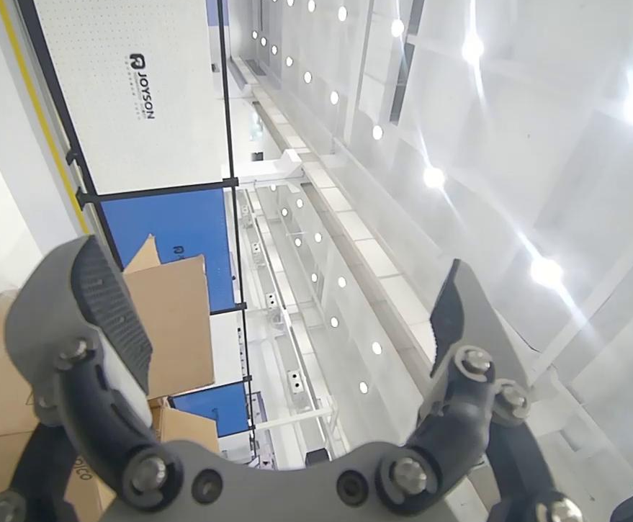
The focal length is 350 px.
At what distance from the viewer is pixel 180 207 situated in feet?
8.839

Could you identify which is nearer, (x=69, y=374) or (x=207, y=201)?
(x=69, y=374)

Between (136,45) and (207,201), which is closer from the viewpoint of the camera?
(136,45)

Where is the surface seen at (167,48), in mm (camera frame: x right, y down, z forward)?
(-914, -1316, 1955)

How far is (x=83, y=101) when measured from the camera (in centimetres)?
197.4

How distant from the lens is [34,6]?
157.6cm

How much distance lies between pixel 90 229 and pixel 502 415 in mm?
3024

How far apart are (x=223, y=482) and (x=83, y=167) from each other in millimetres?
2806

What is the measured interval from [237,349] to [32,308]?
4.196 metres

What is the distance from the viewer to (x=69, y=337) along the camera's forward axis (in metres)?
0.075

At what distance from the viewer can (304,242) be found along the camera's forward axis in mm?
7398

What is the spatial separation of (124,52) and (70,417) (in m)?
2.494

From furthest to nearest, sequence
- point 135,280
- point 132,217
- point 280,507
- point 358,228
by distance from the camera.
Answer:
point 358,228, point 132,217, point 135,280, point 280,507

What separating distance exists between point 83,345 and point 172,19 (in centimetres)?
244.5

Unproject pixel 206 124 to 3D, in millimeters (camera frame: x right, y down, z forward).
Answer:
(-782, -983, 2352)

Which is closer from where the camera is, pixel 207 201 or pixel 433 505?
pixel 433 505

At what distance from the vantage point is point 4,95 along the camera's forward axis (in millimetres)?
1462

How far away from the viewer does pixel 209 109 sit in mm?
2294

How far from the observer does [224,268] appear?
10.730 ft

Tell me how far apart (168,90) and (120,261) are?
1.510 m

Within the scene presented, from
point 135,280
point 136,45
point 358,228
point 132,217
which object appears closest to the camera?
point 135,280

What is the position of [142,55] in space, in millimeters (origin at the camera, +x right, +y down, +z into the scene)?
(-1060, -1268, 1926)

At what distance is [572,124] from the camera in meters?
2.749
